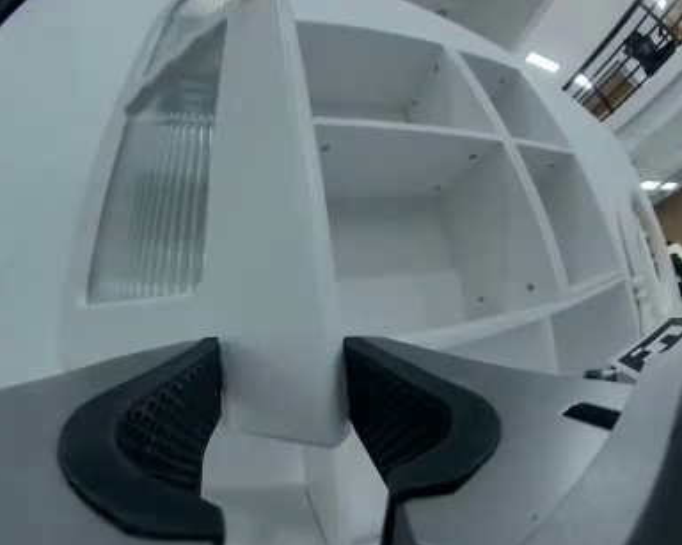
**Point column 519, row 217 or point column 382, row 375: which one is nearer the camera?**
point column 382, row 375

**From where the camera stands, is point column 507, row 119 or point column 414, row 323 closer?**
point column 414, row 323

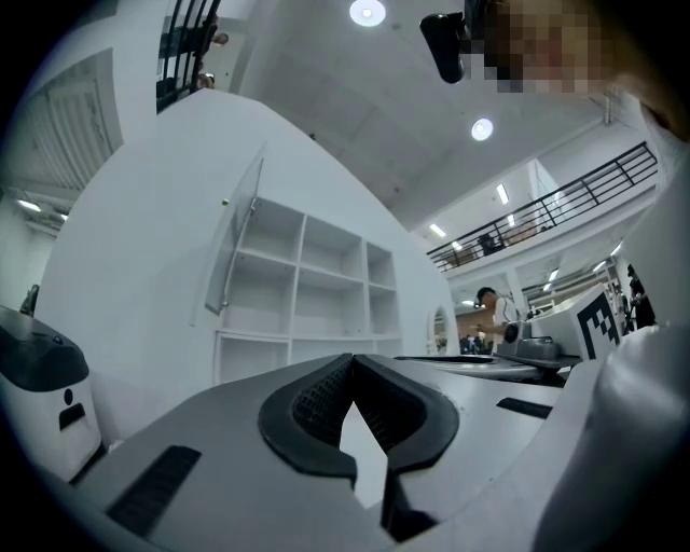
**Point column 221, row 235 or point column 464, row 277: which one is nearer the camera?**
point column 221, row 235

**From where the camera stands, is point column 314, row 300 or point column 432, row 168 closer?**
point column 314, row 300

